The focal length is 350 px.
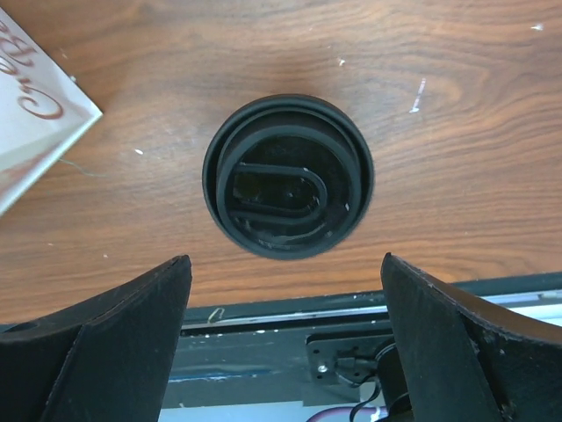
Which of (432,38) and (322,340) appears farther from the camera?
(322,340)

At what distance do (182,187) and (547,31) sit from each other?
28.0 centimetres

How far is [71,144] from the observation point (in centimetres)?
26.2

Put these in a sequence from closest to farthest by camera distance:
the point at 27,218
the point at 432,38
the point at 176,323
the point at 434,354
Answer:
the point at 434,354
the point at 176,323
the point at 432,38
the point at 27,218

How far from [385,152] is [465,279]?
15.4 cm

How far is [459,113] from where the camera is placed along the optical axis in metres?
0.25

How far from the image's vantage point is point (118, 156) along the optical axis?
0.881ft

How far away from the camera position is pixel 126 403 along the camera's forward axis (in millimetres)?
90

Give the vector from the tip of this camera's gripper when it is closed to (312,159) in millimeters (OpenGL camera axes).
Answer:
(13, 45, -14)

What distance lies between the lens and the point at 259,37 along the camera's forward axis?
0.748ft

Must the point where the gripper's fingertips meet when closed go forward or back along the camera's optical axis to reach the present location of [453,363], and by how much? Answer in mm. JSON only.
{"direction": "back", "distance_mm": 66}

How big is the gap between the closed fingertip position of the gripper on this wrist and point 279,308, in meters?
0.21

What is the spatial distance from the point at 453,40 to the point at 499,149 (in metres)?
0.09

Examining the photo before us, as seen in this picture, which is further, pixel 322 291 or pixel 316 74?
pixel 322 291

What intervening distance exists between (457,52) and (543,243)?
19.0 centimetres

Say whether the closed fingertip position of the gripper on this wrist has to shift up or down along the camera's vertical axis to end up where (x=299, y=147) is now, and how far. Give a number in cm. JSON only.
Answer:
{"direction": "up", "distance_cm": 5.0}

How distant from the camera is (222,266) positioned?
1.048 ft

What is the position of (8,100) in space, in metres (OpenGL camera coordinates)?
(-0.147, 0.061, -0.179)

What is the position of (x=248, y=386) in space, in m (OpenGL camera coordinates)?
(-0.045, -0.193, -0.390)

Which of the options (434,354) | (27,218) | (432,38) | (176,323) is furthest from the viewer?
(27,218)

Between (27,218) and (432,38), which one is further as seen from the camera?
(27,218)

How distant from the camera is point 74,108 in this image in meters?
0.23

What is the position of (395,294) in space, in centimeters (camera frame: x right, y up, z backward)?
(4.0, -2.9, -12.8)

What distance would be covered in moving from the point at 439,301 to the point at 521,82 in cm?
22.6

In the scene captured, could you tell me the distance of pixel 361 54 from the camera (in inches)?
9.15

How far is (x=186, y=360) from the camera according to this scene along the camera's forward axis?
1.240ft

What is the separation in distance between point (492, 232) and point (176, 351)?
13.17 inches
